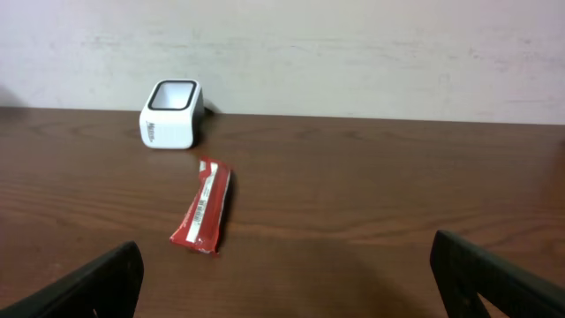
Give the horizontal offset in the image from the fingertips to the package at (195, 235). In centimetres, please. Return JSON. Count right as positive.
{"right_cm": -8.6}
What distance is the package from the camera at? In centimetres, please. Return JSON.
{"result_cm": 28.8}
